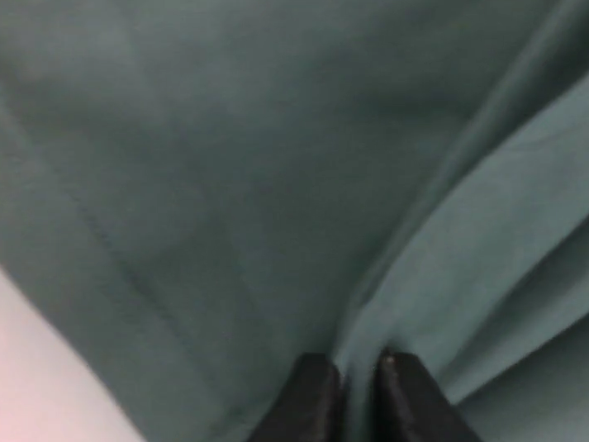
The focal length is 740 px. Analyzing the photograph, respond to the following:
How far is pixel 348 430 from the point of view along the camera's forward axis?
0.109 m

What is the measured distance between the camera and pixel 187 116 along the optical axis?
6.82 inches

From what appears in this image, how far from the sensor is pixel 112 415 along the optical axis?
0.602ft

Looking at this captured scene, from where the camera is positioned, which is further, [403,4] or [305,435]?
[403,4]

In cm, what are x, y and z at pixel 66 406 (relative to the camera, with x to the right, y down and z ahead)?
(-5.4, 4.4, 18.1)

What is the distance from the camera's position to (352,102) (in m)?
0.177

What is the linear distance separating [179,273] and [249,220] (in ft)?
0.068

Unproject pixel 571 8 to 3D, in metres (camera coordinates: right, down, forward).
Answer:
(0.065, -0.050, 0.172)

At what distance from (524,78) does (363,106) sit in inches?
1.52

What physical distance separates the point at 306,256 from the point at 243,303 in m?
0.019

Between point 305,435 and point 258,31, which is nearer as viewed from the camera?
point 305,435

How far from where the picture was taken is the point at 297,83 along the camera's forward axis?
0.176 m

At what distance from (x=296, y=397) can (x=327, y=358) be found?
0.014m

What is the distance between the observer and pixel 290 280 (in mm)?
176

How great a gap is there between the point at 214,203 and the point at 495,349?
7.2 centimetres

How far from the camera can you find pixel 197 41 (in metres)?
0.171

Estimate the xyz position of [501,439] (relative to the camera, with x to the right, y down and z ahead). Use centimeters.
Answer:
(4.6, 4.9, 16.4)

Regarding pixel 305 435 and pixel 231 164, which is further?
pixel 231 164

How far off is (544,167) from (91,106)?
0.338 feet

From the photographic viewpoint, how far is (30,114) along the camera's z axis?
17.1 centimetres

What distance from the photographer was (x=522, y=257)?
0.161m
